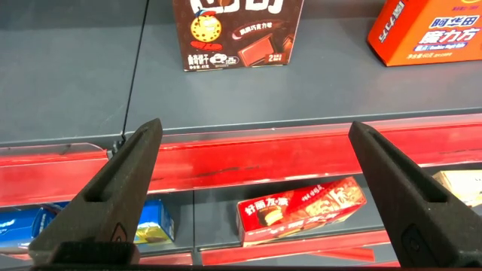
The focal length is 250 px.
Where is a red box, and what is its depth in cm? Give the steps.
Pixel: (302, 211)
Edges: (241, 224), (364, 196)
Span in pixels = √((364 - 241)² + (224 - 196)²) = 126 px
Physical span ≈ 24.1 cm
Distance = focal length × physical span / span in pixels = 250 × 24.1 / 126 = 47.8 cm
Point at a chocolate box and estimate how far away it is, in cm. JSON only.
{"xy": [240, 34], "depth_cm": 18.4}
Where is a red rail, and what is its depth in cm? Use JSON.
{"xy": [263, 157], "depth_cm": 18.6}
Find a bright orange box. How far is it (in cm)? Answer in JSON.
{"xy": [429, 30], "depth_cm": 19.2}
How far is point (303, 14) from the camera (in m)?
0.263
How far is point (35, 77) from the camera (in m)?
0.204
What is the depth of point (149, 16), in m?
0.255
